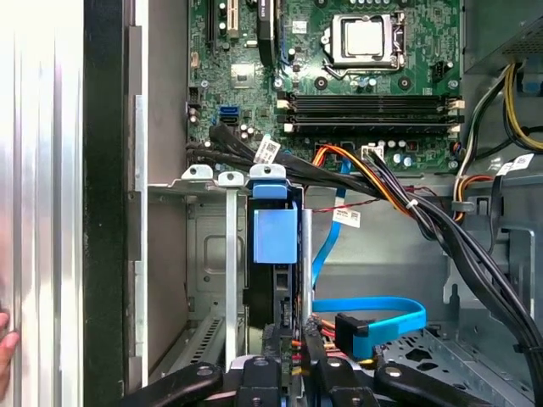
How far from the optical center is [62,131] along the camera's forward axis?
1.069 feet

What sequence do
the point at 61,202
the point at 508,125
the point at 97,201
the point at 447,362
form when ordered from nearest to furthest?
the point at 97,201, the point at 447,362, the point at 508,125, the point at 61,202

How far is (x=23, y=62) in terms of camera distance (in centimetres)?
32.6

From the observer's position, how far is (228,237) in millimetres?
166

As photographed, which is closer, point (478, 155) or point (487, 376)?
point (487, 376)

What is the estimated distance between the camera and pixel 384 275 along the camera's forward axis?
12.54 inches

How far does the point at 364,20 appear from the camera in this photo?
0.972ft

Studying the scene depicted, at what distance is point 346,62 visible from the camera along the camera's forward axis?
29.6 cm

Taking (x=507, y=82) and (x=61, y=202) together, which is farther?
(x=61, y=202)

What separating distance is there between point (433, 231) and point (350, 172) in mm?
75

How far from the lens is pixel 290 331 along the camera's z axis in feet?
0.514

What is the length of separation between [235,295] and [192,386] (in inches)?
2.73

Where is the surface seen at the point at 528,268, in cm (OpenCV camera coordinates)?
(20.7, 4.8, 26.7)

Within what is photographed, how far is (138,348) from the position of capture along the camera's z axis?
154 mm

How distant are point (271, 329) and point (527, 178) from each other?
18.9 cm

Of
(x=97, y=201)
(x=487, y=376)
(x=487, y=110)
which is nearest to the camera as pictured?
(x=97, y=201)

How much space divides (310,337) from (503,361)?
0.629 feet

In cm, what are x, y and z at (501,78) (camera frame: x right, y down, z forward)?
(20.0, -11.2, 28.8)

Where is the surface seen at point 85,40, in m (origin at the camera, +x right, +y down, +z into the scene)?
(-0.082, -0.074, 0.147)

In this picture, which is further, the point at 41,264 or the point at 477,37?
the point at 41,264

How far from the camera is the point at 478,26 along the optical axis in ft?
0.940

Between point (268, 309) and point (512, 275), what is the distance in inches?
9.86

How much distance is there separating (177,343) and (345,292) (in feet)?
0.516
